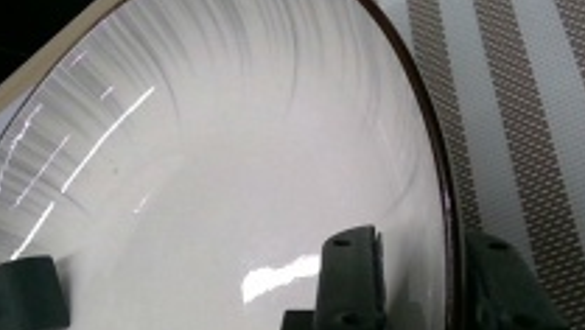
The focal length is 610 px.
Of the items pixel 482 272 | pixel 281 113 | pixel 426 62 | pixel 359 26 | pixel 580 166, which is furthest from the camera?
pixel 426 62

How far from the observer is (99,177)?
0.205 metres

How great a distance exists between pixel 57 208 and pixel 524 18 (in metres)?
0.159

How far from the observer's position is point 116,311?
18.7 cm

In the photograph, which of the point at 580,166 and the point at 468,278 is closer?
the point at 468,278

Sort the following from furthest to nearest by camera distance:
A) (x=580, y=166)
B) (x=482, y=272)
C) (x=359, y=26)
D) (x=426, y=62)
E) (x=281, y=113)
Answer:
(x=426, y=62) > (x=281, y=113) > (x=580, y=166) > (x=359, y=26) > (x=482, y=272)

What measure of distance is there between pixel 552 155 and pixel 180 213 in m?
0.106

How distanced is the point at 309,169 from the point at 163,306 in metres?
0.061

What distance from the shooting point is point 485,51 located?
7.18 inches

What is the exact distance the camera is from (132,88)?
200mm

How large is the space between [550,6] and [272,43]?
0.080 meters

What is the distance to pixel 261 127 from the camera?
0.175m

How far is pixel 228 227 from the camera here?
6.79 inches

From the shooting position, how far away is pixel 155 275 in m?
0.183

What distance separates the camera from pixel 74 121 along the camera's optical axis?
8.15 inches

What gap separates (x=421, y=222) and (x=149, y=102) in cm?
12.3

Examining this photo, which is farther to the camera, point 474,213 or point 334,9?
point 474,213

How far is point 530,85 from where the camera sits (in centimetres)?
16.5

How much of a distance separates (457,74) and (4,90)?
1.493 ft

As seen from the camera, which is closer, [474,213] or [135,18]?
[474,213]

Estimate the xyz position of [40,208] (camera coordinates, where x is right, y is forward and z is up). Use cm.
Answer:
(-8.3, 21.0, -1.5)

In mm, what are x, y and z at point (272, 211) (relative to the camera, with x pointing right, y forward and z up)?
(-5, 165, -13)

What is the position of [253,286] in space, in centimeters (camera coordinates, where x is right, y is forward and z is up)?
(-1.0, 16.1, -3.2)
